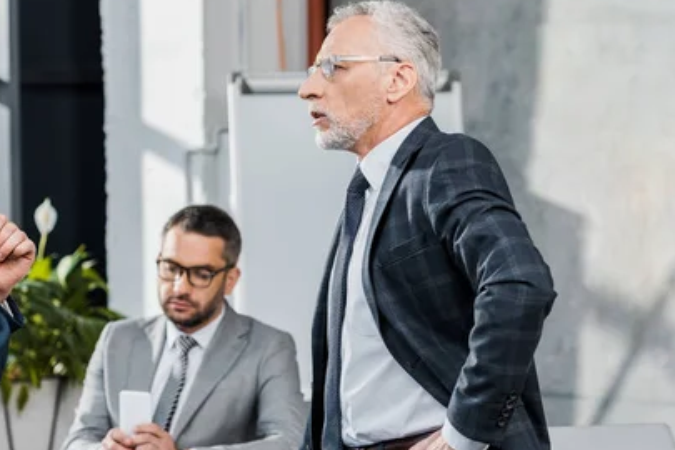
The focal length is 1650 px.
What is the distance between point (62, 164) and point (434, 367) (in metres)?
3.81

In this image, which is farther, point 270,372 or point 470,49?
point 470,49

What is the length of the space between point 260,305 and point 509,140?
1.05 metres

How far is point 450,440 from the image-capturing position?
7.89ft

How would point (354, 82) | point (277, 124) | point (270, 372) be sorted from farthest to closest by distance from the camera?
1. point (277, 124)
2. point (270, 372)
3. point (354, 82)

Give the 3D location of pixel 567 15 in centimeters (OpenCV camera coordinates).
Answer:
(75, -68, 540)

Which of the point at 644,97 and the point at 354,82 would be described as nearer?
the point at 354,82

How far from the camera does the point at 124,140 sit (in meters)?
5.76

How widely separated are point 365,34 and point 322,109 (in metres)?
0.14

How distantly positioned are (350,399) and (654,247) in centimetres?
282

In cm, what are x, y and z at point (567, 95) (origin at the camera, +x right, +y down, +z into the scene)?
(75, -42, 540)

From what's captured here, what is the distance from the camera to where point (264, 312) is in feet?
16.6

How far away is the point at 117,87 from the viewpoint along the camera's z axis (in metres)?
5.76

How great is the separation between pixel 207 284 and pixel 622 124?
5.96ft

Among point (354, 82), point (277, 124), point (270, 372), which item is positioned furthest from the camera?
point (277, 124)

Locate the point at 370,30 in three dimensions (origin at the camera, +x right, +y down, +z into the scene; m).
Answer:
(0.05, -0.32, 2.68)

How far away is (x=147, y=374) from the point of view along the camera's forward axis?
4.12m

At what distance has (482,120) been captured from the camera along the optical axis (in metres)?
5.54

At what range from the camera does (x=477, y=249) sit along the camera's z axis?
2.42 metres

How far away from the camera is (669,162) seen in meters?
5.24

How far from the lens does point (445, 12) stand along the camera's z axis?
5651mm

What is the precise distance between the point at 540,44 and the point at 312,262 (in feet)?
3.59

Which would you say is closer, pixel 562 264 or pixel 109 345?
pixel 109 345
